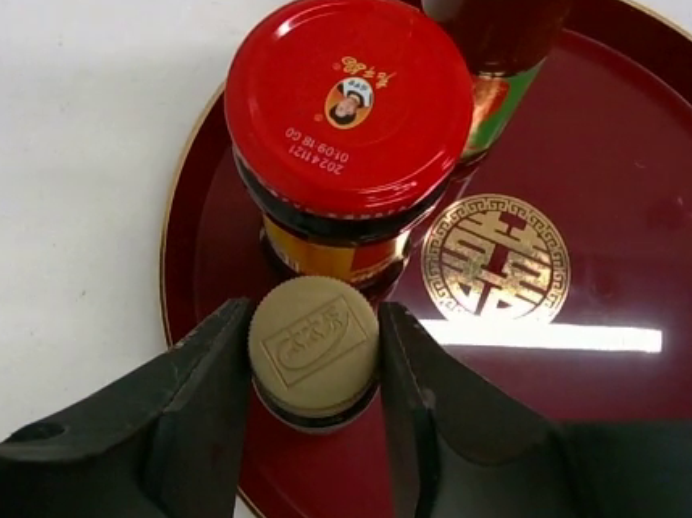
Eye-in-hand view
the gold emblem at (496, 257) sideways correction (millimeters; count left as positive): -80
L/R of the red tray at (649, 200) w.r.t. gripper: right
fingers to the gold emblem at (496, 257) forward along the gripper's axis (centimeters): 10.1
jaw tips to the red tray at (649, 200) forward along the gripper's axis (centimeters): 12.9
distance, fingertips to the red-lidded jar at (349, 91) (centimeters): 6.0
